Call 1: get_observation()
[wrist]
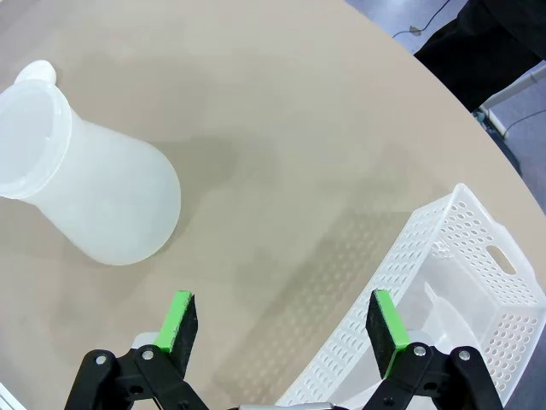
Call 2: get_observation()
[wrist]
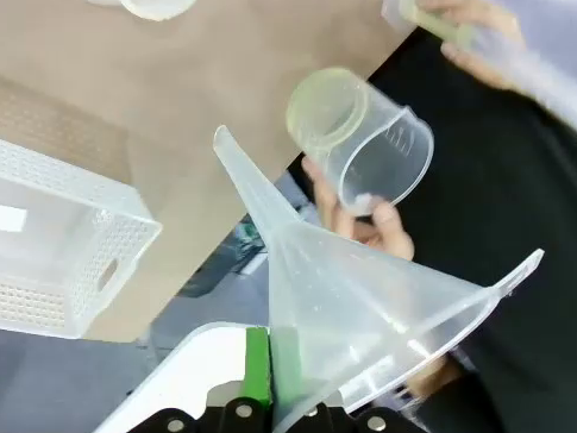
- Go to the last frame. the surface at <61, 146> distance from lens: 40 cm
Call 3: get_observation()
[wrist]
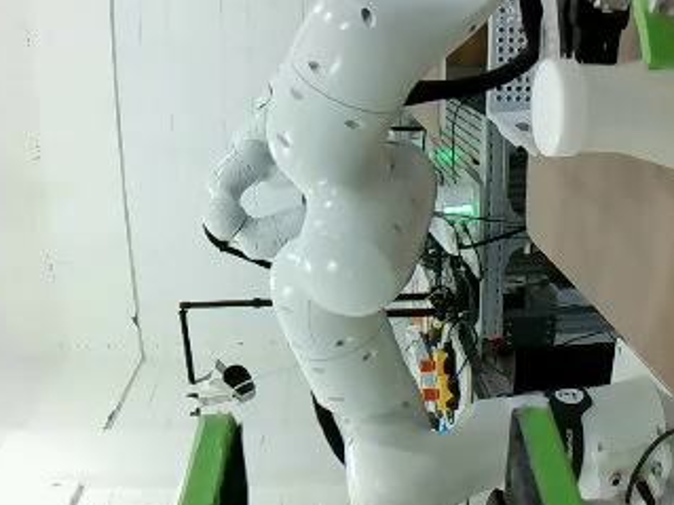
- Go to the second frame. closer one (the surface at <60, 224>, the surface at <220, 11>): The surface at <220, 11>
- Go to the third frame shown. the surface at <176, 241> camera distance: 429 cm
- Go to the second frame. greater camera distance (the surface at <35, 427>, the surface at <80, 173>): The surface at <35, 427>
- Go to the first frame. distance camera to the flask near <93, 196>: 13 cm
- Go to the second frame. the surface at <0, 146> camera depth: 35 cm
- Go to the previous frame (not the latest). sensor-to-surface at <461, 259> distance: 47 cm
